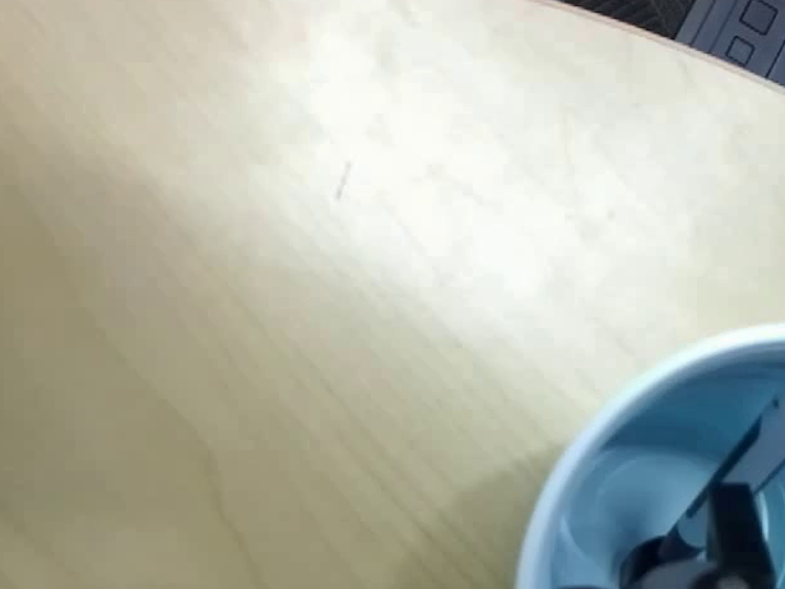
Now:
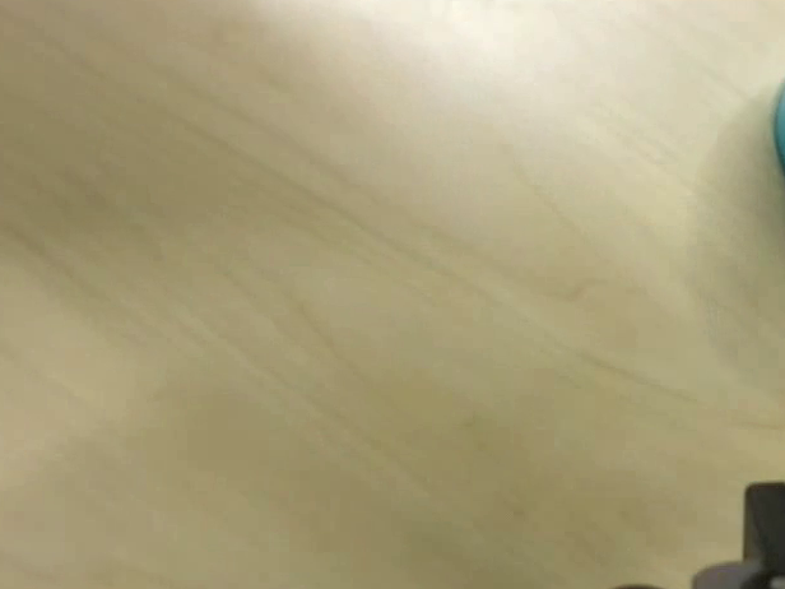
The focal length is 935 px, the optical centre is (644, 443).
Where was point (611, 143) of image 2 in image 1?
[373, 502]
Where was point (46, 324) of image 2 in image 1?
out of view
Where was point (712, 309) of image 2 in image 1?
out of view
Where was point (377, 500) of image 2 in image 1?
out of view
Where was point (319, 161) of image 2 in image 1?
out of view
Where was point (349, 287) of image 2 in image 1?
out of view
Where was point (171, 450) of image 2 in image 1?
out of view
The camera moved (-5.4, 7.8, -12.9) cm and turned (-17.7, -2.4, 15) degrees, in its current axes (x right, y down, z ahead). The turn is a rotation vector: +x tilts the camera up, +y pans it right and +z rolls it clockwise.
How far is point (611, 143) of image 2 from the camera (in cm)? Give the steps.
Same point in image 1: (373, 502)
Lens distortion: small
Without the rotation = (373, 502) rotated by (17.7, 2.4, -15) degrees = (397, 278)
Disparity in x = 397 - 611 = -214 px
Pixels from centre = 397 - 644 = -247 px
Depth = (focal length · move right - pixels from centre · move ahead) / disparity = (935 · (-5.4) - (-247) · (-12.9)) / (-214) = (-5049 - 3186.3) / (-214) = -8235.3 / (-214) = 38.5 cm
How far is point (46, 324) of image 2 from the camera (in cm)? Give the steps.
Same point in image 1: out of view, so can't triangulate
Depth by eye ≈ 35.5 cm
